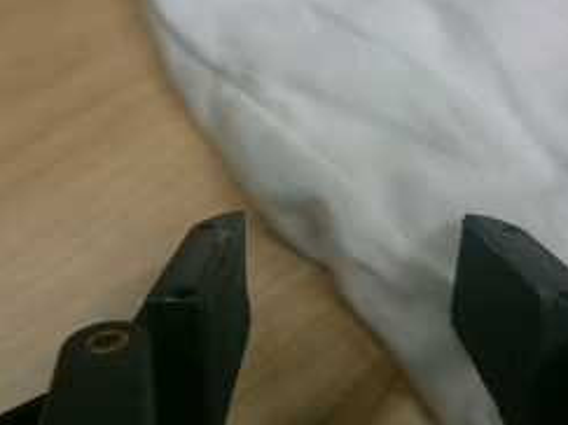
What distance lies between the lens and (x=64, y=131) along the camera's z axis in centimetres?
14.3

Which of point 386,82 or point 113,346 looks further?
point 386,82

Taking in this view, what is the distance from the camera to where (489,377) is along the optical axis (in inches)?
3.37

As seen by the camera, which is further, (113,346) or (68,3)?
(68,3)

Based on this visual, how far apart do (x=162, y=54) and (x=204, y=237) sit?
8.5 centimetres

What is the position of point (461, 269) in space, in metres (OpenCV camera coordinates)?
(0.035, 0.011, 0.098)

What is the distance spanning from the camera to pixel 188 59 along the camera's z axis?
0.498 ft

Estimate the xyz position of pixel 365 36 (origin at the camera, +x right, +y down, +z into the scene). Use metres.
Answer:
(0.025, -0.053, 0.155)

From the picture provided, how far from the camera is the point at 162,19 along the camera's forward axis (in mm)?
157

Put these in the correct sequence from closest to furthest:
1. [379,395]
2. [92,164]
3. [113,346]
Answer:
[113,346]
[379,395]
[92,164]

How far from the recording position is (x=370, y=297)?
0.360ft

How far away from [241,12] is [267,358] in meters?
0.104

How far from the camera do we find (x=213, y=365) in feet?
0.251

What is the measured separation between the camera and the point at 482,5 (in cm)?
16.7

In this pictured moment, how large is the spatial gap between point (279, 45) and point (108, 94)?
0.168 ft

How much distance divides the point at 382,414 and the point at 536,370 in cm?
3.8

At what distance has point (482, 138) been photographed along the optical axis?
0.133 m

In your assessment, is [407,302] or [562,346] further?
[407,302]

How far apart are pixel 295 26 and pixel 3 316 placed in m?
0.112

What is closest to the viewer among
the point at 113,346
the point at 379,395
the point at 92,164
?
the point at 113,346

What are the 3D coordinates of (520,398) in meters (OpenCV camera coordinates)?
(0.037, 0.029, 0.076)

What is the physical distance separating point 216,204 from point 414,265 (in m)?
0.052

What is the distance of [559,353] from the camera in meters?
0.071
